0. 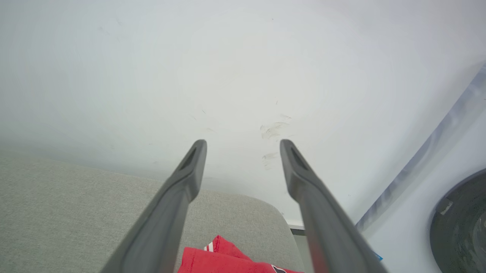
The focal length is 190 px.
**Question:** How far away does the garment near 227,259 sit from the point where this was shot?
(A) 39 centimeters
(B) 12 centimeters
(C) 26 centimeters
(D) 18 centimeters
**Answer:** C

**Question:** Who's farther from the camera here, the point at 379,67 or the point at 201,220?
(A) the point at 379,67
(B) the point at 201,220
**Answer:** A

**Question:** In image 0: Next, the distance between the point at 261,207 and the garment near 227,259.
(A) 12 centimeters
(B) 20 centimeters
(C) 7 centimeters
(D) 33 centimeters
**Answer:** B

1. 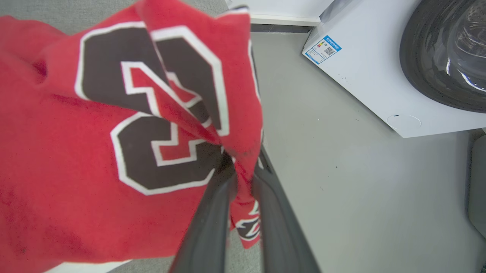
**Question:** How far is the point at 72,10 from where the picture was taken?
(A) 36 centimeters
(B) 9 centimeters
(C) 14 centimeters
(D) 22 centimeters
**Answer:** C

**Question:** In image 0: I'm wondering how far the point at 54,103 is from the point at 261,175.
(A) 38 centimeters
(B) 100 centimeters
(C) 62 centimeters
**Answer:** C

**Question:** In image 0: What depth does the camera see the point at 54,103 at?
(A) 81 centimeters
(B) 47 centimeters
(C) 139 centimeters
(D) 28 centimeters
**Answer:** B

